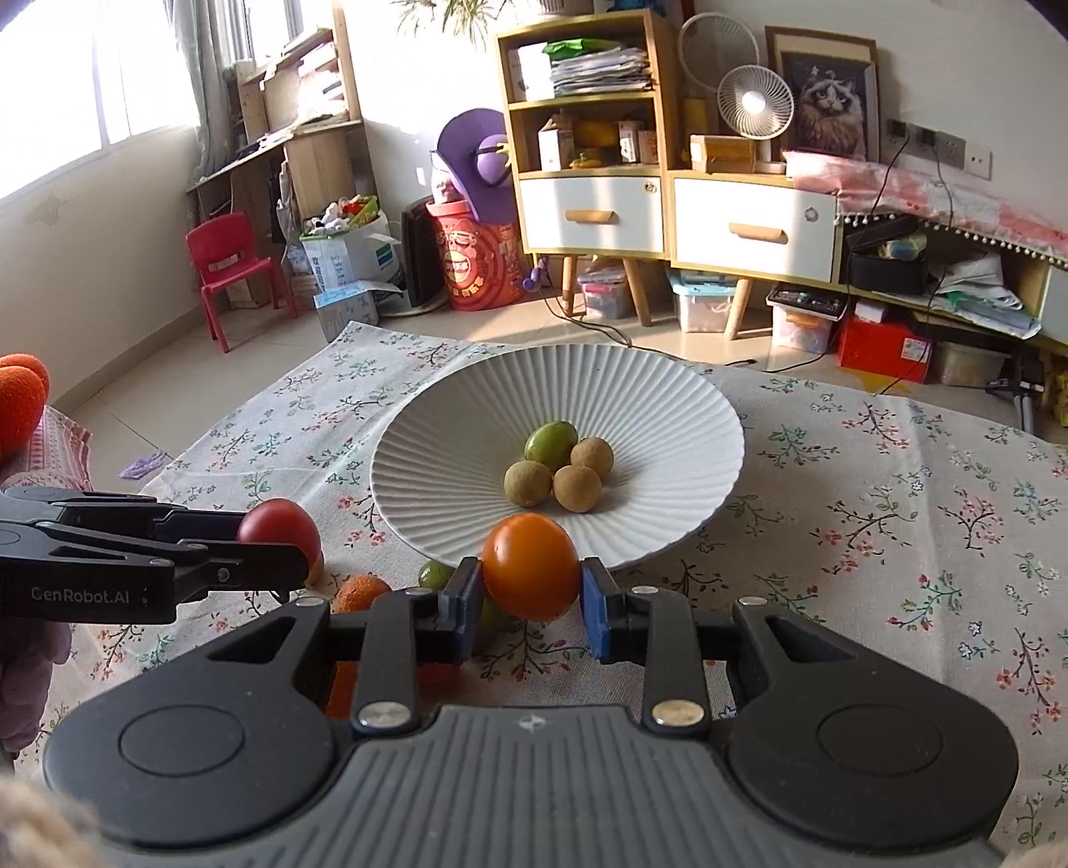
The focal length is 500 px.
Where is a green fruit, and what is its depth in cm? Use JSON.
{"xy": [551, 444], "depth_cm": 28.5}
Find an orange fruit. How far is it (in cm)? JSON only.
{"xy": [532, 573], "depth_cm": 13.6}
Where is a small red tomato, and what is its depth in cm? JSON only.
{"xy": [280, 519], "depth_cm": 17.8}
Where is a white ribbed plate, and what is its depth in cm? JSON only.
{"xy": [442, 456], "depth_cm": 29.5}
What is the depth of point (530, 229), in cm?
114.9
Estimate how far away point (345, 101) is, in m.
1.389
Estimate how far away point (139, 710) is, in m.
0.042
